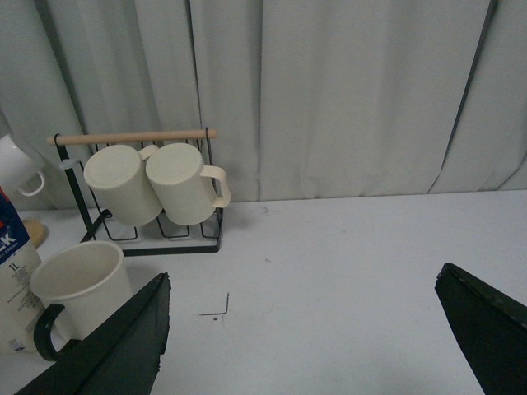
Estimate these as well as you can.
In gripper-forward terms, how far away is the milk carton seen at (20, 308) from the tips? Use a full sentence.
The forward distance from the fingertips along the gripper's axis to the milk carton seen at (20, 308) is 17.0 cm.
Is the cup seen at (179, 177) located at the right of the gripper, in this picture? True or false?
false
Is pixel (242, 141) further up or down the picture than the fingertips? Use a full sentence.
In the picture, pixel (242, 141) appears further up.
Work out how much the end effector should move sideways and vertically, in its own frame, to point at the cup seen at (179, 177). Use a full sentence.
In the gripper's frame, pointing the fingers straight at the cup seen at (179, 177) calls for a shift of 11.6 cm to the left and 11.3 cm down.
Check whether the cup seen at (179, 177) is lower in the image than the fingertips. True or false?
False.
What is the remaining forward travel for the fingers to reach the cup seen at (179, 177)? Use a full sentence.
The remaining forward travel before the fingers are even with the cup seen at (179, 177) is 30.1 cm.
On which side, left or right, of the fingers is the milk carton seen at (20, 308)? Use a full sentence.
Relative to my fingers, the milk carton seen at (20, 308) is on my left.
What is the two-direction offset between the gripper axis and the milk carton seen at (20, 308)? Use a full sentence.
Aligning the claw with the milk carton seen at (20, 308) in gripper coordinates takes 27.2 cm to the left and 20.7 cm down.
